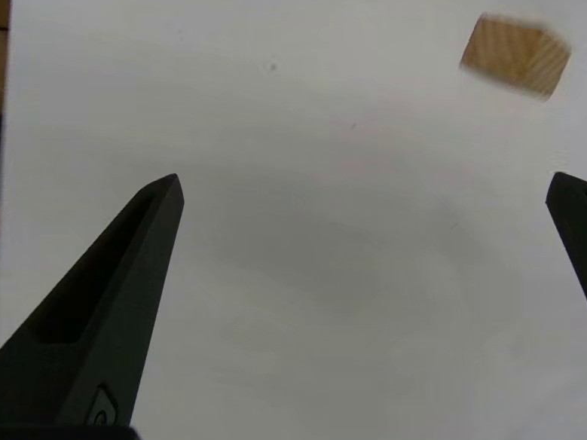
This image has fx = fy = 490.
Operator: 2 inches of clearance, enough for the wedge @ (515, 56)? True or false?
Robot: True
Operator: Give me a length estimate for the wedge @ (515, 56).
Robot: 1.9 inches
